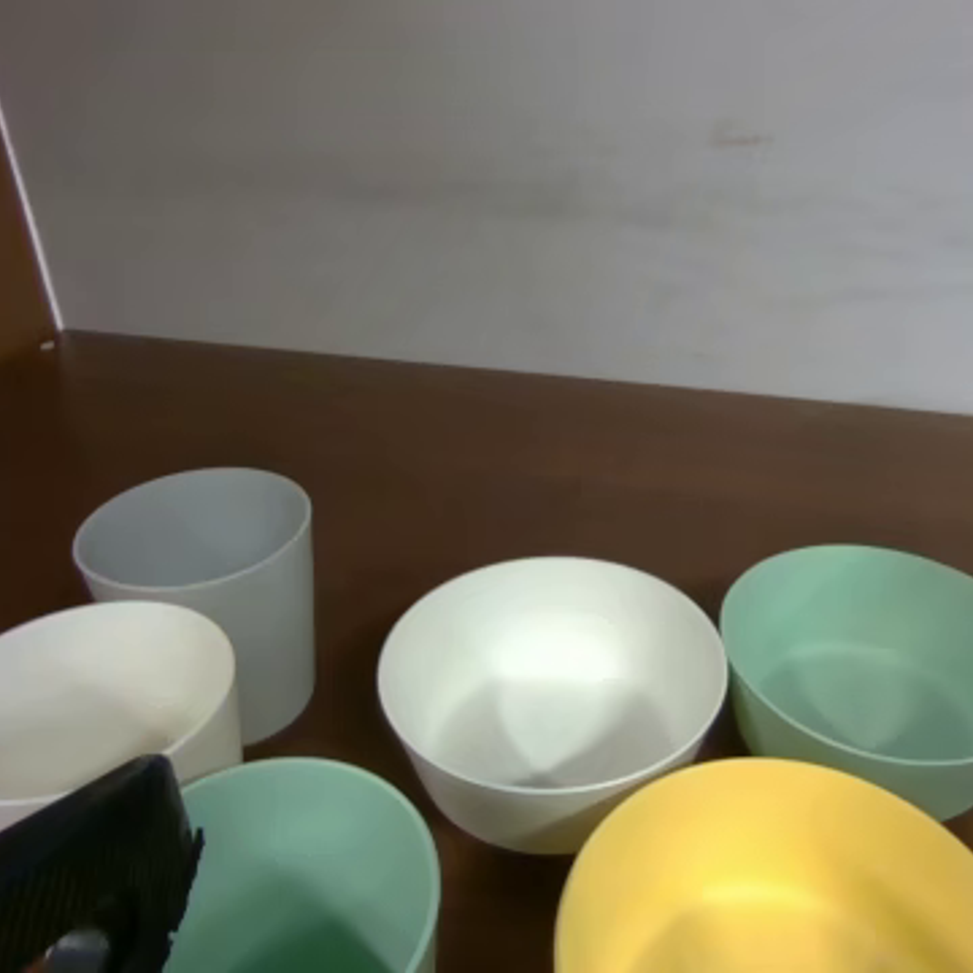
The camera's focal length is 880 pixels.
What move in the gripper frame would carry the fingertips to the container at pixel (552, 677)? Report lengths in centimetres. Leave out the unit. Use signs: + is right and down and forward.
-2.7, 15.1, 21.3
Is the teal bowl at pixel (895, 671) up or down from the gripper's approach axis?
down
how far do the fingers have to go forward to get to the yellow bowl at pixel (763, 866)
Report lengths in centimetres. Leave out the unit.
11.8
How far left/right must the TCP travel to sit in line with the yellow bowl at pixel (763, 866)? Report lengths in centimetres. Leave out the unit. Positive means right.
4.4
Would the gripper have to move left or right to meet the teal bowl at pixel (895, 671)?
right
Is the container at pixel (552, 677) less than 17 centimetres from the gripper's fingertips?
No.
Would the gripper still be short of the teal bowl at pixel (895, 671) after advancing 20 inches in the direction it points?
No.
